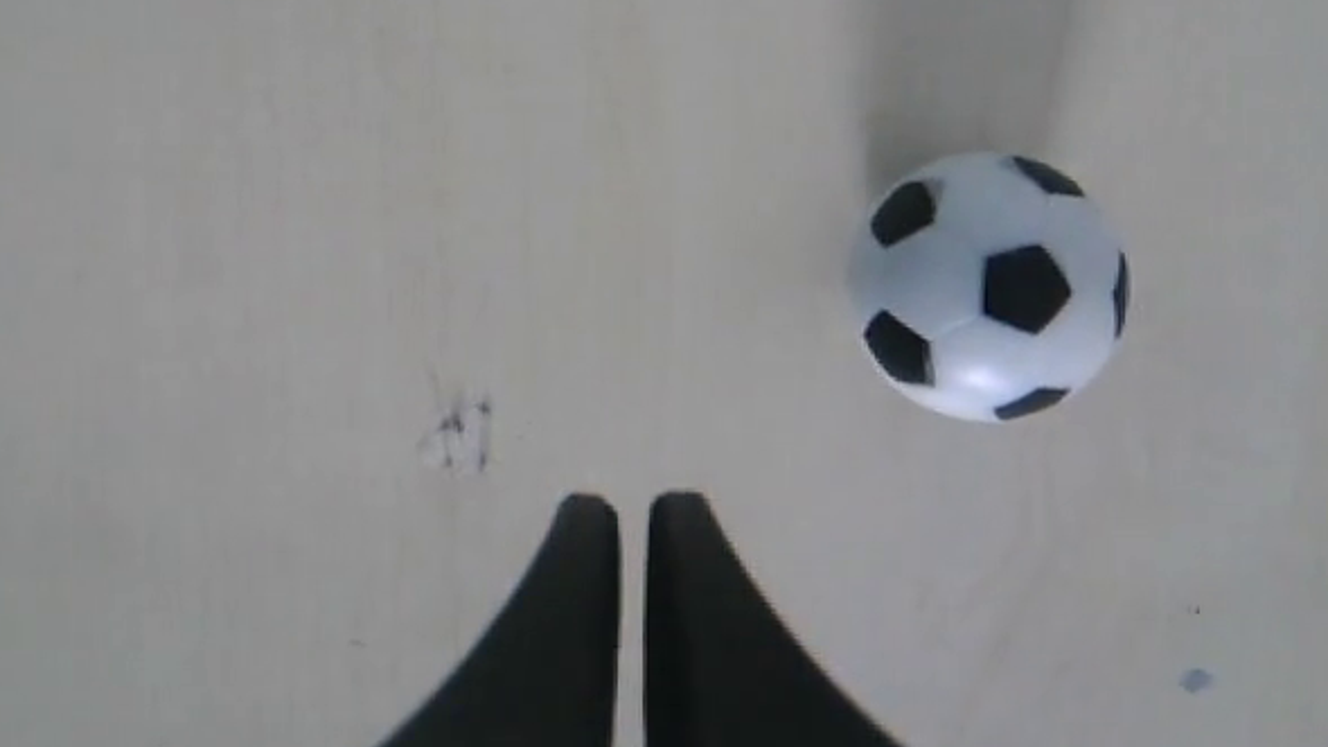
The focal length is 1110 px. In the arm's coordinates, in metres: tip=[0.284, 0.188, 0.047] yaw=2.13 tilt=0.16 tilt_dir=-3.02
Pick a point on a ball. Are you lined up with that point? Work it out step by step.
Ball: at (988, 287)
Going straight down, the gripper lands at: (615, 418)
Gap right in the picture ≈ 0.043 m
Gap up in the picture ≈ 0.029 m
Picture right, in the arm's axes = (cos(yaw), sin(yaw)) = (cos(2.13), sin(2.13)) = (-0.531, 0.848)
Picture up, in the arm's axes = (-sin(yaw), cos(yaw)) = (-0.848, -0.531)
Move = gap right × picture right + gap up × picture up = 0.043 × (-0.531, 0.848) + 0.029 × (-0.848, -0.531) = (-0.047, 0.021) m
Target = tip + move = (0.284, 0.188) + (-0.047, 0.021) = (0.237, 0.209) m
Length of the move = √((-0.047)² + 0.021²) = 0.051 m
Lined up (within 0.02 m)? 0.051 ≥ 0.02, so no
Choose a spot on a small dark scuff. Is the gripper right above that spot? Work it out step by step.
Small dark scuff: at (458, 434)
Going straight down, the gripper lands at: (615, 418)
Gap right in the picture ≈ -0.023 m
Gap up in the picture ≈ -0.003 m
Picture right, in the arm's axes = (cos(yaw), sin(yaw)) = (cos(2.13), sin(2.13)) = (-0.531, 0.848)
Picture up, in the arm's axes = (-sin(yaw), cos(yaw)) = (-0.848, -0.531)
Move = gap right × picture right + gap up × picture up = -0.023 × (-0.531, 0.848) + (-0.003) × (-0.848, -0.531) = (0.015, -0.018) m
Target = tip + move = (0.284, 0.188) + (0.015, -0.018) = (0.299, 0.170) m
Length of the move = √(0.015² + (-0.018)²) = 0.023 m
Lined up (within 0.02 m)? 0.023 ≥ 0.02, so no
